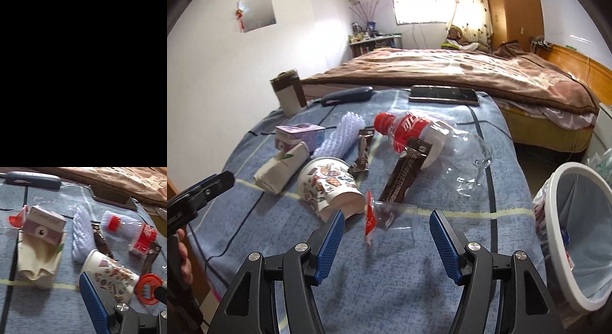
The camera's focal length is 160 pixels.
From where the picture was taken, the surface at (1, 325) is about 14.3 cm away.
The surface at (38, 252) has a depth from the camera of 20.5 cm.
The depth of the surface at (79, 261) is 24.2 cm.
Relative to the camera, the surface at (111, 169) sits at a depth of 105.2 cm.
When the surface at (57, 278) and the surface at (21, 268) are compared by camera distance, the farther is the surface at (57, 278).
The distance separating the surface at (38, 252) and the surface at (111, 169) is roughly 105.1 cm.
